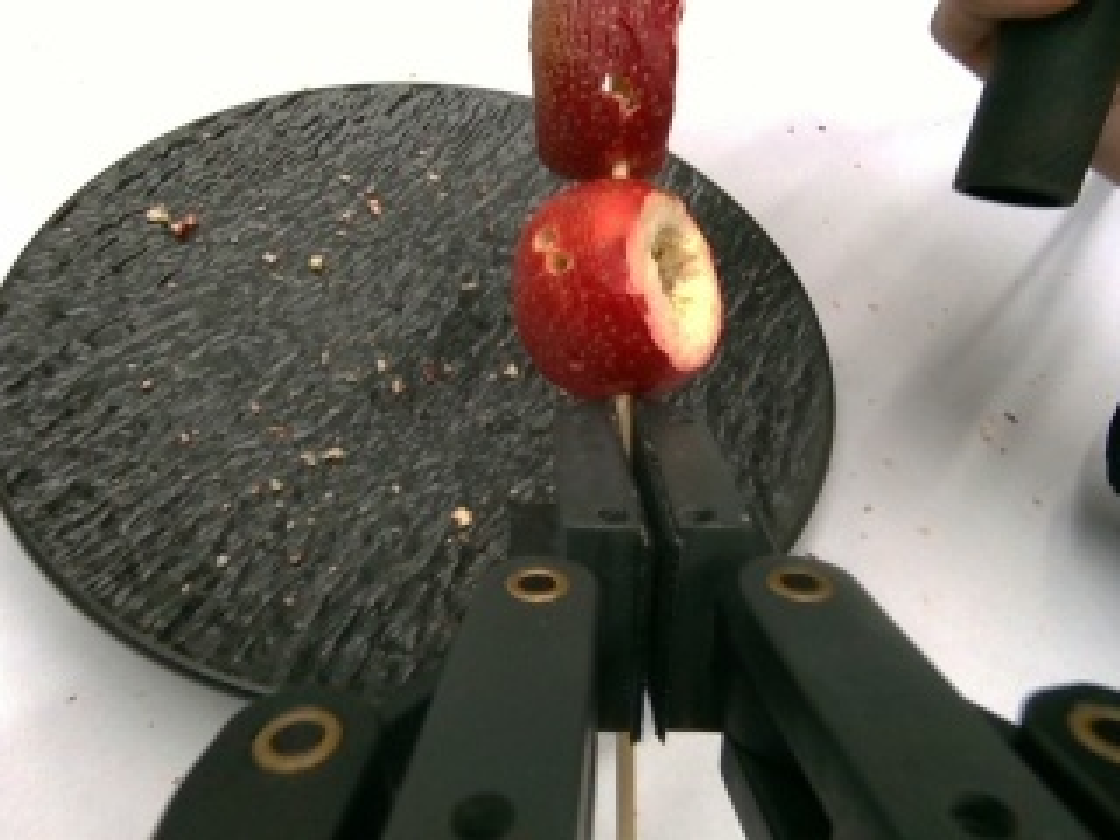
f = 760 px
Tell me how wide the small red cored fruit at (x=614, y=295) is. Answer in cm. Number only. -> 2.4
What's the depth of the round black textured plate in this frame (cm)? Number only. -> 18.8
